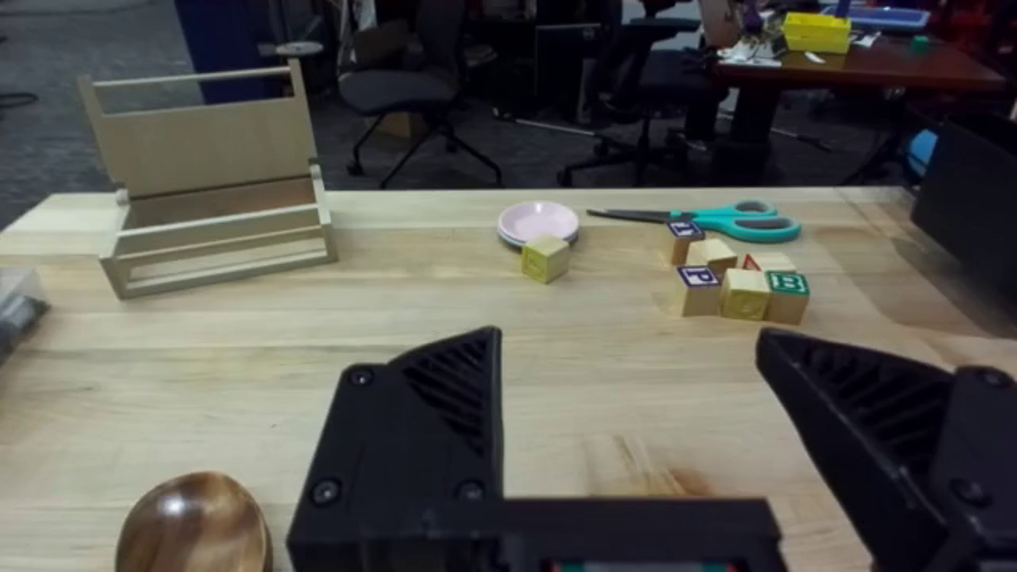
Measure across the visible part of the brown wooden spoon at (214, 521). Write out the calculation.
Actual span ≈ 7.1 cm
Edges: (124, 521), (266, 521)
Span in the image = 266 − 124 = 142 px
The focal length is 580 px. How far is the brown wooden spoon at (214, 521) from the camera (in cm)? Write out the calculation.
Depth = focal length × actual span ÷ span in the image = 580 × 7.1 ÷ 142 = 29.0 cm
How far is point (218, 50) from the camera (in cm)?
293.0
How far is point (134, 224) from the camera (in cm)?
55.6
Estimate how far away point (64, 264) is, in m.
0.55
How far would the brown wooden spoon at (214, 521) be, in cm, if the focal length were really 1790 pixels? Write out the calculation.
Depth = focal length × actual span ÷ span in the image = 1790 × 7.1 ÷ 142 = 89.5 cm
